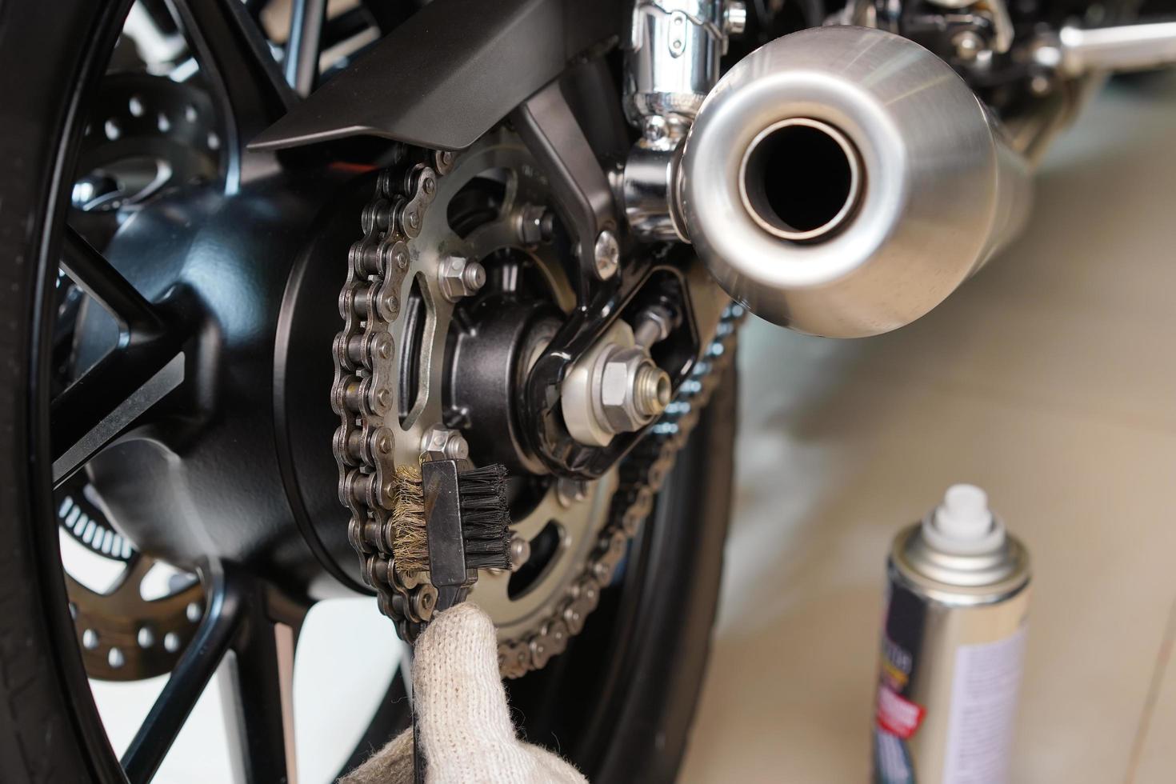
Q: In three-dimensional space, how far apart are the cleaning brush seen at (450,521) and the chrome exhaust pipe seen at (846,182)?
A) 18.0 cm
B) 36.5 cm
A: A
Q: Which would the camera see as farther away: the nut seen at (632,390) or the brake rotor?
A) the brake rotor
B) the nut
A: A
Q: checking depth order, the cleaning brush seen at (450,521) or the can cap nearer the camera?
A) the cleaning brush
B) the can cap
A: A
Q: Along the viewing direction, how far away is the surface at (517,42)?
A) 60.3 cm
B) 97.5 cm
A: A
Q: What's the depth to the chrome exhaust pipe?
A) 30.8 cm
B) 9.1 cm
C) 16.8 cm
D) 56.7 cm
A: D
